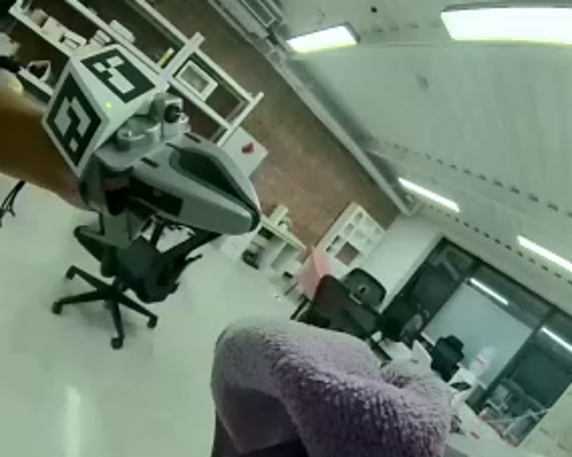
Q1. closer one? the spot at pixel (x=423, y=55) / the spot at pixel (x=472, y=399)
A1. The spot at pixel (x=423, y=55), I think.

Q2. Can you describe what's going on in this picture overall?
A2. This is a tilted view of a bright indoor workspace with a pale floor, shelves, black office chairs and ceiling lights. A bare arm and a grey device with a marker-covered cube appear on the left. A fuzzy, pale purple-grey cloth-like item fills the bottom of the view.

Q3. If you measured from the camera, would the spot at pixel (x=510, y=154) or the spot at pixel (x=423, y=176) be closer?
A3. The spot at pixel (x=510, y=154) is in front.

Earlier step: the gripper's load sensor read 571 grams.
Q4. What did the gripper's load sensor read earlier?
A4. The load sensor read 571 grams.

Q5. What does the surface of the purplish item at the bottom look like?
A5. Fuzzy and nubbly, like terry cloth

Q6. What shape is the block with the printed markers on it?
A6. It is shaped like a cube.

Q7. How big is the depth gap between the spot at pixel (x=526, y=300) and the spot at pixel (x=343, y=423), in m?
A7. Depth difference is 3.65 m.

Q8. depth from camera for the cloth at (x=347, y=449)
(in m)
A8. It's 0.06 m away.

